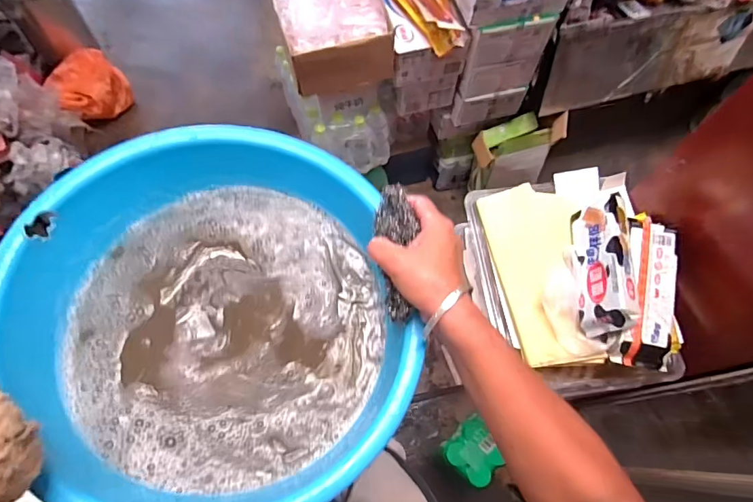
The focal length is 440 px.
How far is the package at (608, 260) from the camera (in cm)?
72.2
